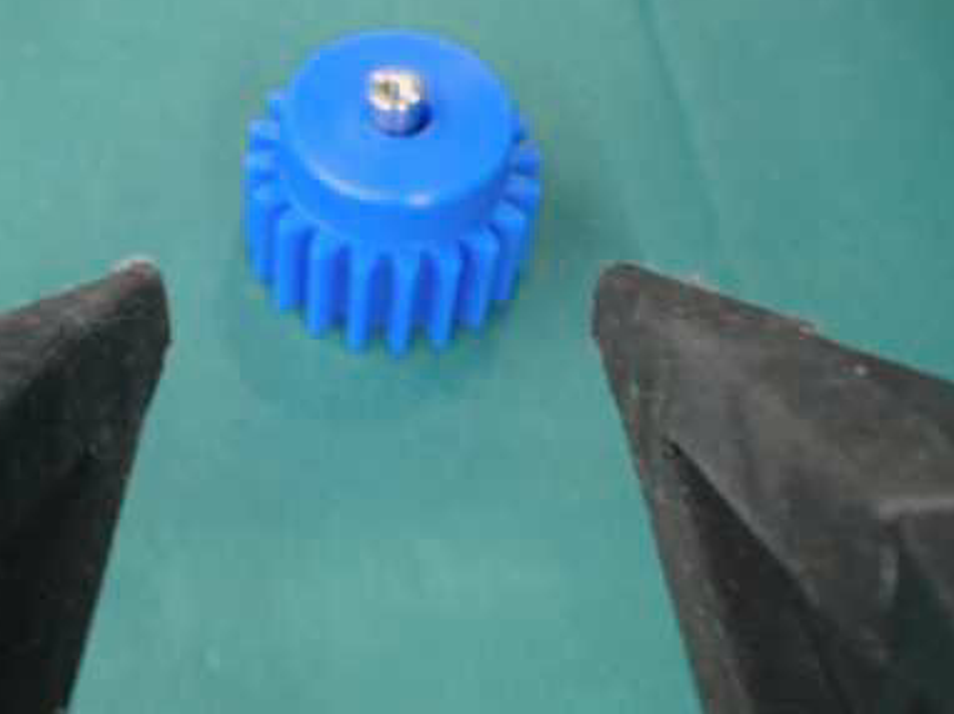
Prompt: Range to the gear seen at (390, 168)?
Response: about 335 mm

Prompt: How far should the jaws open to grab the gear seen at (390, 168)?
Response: about 64 mm

